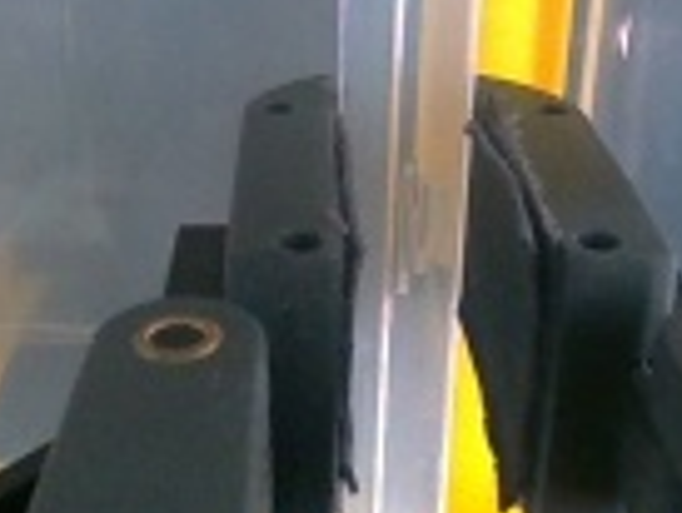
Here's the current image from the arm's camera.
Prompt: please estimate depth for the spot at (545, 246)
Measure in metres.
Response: 0.079 metres

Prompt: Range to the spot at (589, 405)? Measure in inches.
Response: 3.2 inches

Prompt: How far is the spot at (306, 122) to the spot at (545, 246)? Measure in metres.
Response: 0.027 metres

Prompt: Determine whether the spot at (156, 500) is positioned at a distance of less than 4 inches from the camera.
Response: yes

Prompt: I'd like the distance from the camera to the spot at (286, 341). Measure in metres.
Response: 0.078 metres

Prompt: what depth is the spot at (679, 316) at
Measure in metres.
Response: 0.075 metres

